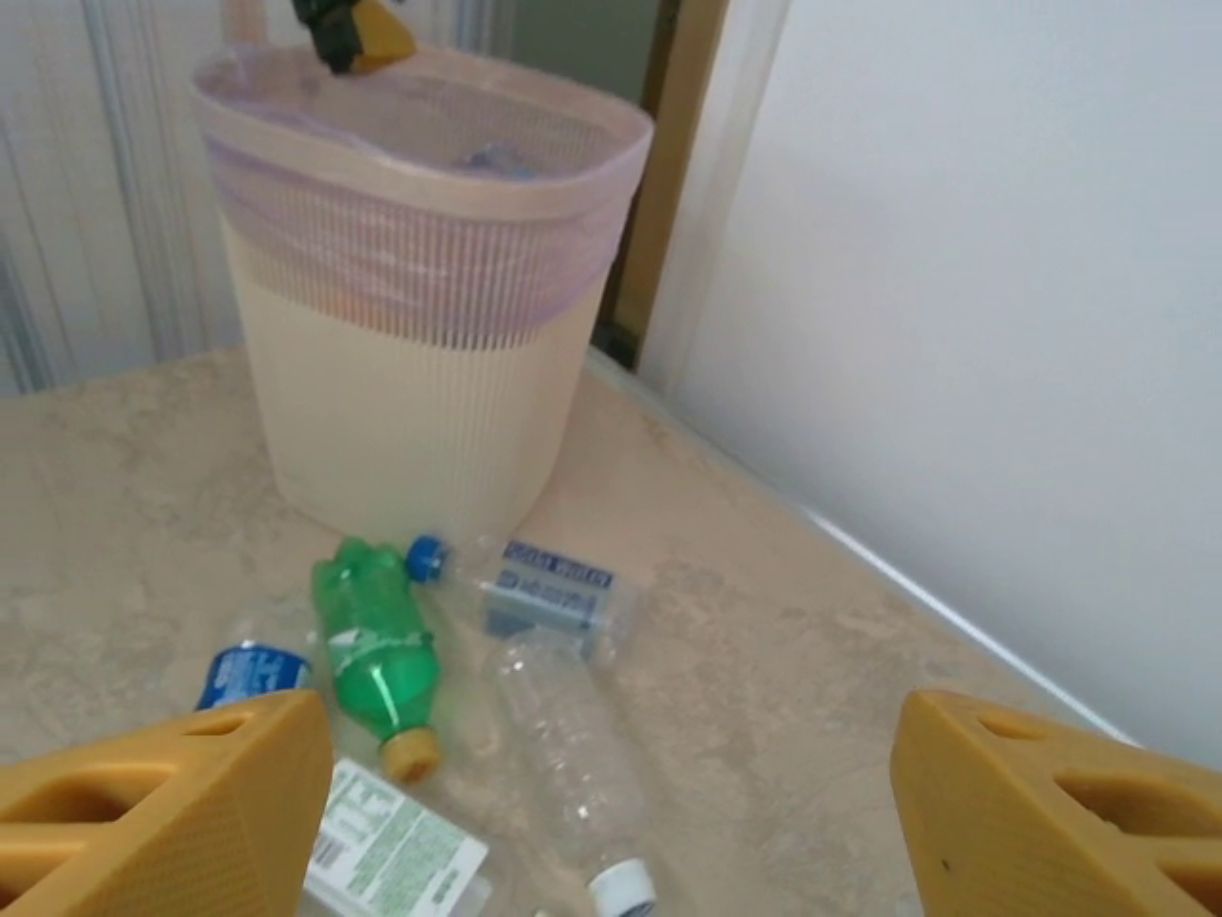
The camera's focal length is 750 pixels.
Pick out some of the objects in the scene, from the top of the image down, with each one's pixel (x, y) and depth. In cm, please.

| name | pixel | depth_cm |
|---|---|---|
| white trash bin | [421, 249] | 39.7 |
| striped curtain | [111, 256] | 68.2 |
| clear plastic bottle | [505, 589] | 49.2 |
| clear plastic bottle | [272, 648] | 42.4 |
| green plastic bottle | [386, 669] | 43.0 |
| clear plastic bottle | [590, 801] | 42.6 |
| clear plastic container | [379, 851] | 36.6 |

